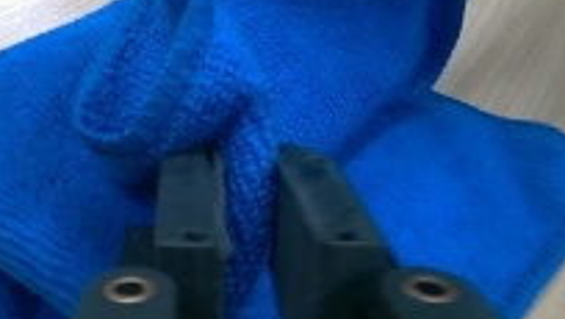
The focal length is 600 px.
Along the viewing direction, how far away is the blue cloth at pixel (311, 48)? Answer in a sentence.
The camera's distance to the blue cloth at pixel (311, 48) comes out to 14.6 cm.
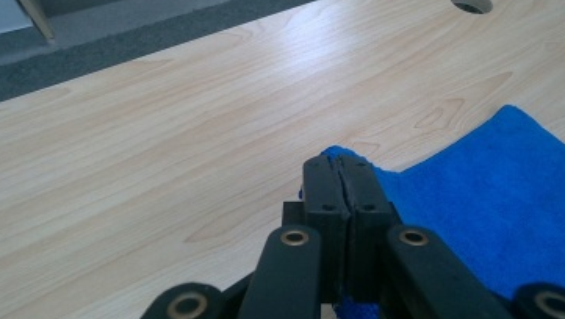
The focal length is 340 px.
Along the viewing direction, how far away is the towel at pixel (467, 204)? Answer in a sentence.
The camera's distance to the towel at pixel (467, 204) comes out to 22.7 cm.
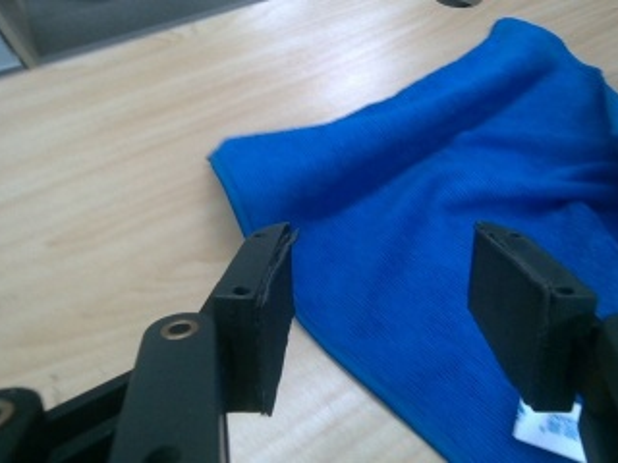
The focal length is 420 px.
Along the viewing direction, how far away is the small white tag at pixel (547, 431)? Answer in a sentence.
The camera's distance to the small white tag at pixel (547, 431) comes out to 16.3 cm.
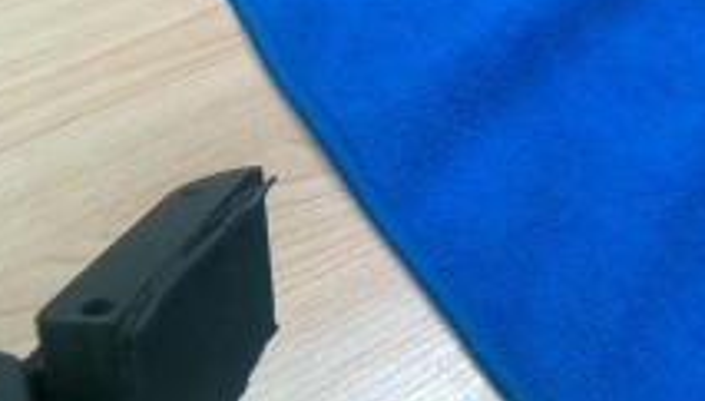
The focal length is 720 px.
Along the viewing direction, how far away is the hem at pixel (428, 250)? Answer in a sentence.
The camera's distance to the hem at pixel (428, 250) comes out to 18.4 cm.
